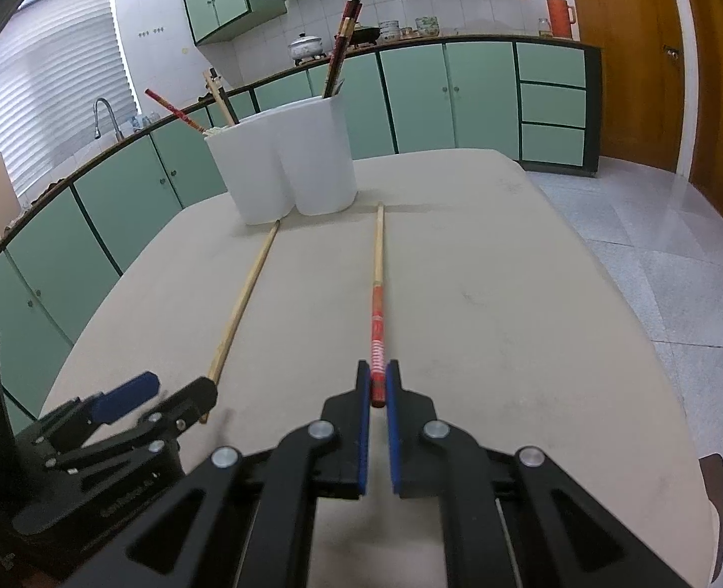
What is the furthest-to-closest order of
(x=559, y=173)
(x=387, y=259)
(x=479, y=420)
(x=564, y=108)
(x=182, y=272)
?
1. (x=559, y=173)
2. (x=564, y=108)
3. (x=182, y=272)
4. (x=387, y=259)
5. (x=479, y=420)

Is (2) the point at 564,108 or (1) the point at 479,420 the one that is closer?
(1) the point at 479,420

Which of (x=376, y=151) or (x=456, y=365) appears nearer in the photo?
(x=456, y=365)

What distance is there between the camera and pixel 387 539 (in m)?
0.098

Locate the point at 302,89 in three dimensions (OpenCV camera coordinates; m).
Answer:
(-0.384, -1.261, 1.585)

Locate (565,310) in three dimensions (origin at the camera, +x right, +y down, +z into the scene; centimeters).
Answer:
(12.5, 1.0, 16.0)

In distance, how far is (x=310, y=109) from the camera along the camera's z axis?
0.242 m

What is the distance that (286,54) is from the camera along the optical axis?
6.122 feet

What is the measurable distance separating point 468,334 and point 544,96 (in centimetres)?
161.8

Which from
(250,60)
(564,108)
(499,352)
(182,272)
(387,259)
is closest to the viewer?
(499,352)

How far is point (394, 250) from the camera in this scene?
244 mm

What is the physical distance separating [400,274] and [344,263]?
50mm

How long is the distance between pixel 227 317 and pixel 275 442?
12.1 centimetres

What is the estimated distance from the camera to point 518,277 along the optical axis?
0.190 metres

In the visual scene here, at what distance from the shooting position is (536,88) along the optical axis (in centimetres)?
109.4

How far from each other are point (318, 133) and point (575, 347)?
27.0cm

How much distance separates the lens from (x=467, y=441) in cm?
6.8

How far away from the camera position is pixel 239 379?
0.182 metres

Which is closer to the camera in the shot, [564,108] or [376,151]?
[564,108]

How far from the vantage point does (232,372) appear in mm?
187

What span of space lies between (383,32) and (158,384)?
6.240 ft

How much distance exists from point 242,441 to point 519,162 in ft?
5.803

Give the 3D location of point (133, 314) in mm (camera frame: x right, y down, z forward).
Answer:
(-257, 22, 277)
